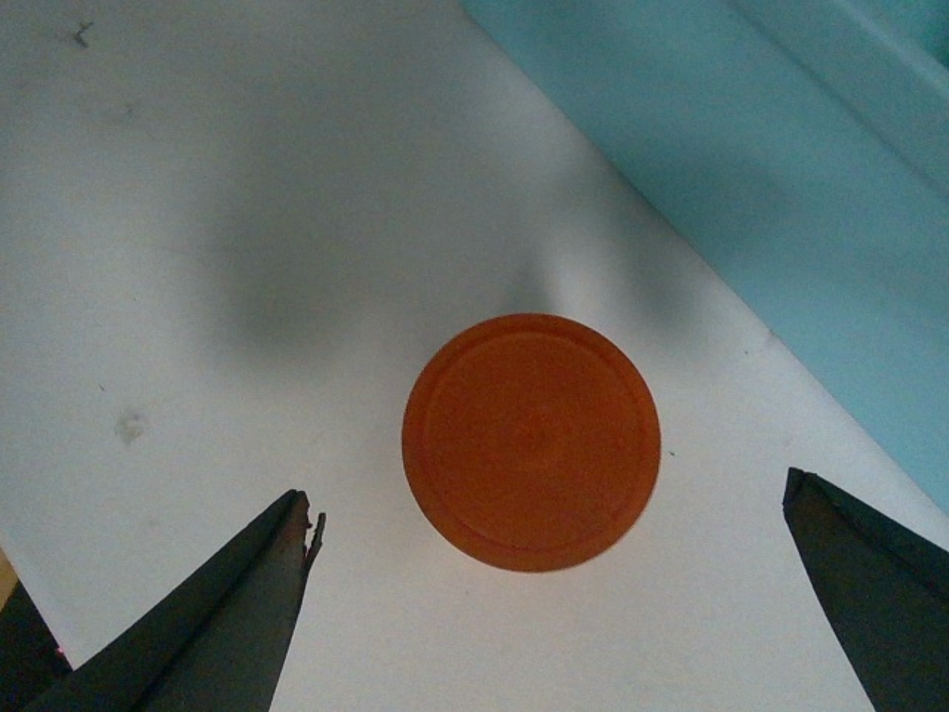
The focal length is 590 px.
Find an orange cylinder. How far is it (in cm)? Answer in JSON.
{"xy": [533, 439], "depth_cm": 10.3}
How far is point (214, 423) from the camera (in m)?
0.181
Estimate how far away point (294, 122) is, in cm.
20.7
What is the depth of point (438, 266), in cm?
19.8
